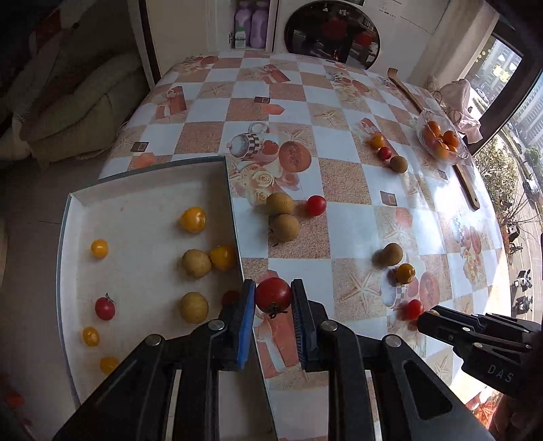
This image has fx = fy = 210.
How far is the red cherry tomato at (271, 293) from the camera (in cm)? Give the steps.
Physical size: about 2.0 cm
Edge pixels: (265, 279), (281, 312)
Apparent size = sqrt((281 - 265)^2 + (312 - 279)^2) = 37 px
Distance from the camera = focal length * physical size / apparent size = 210 * 2.0 / 37 = 11.4 cm
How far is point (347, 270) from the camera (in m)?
0.204
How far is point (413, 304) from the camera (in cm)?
18.1
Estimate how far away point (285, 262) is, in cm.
20.2
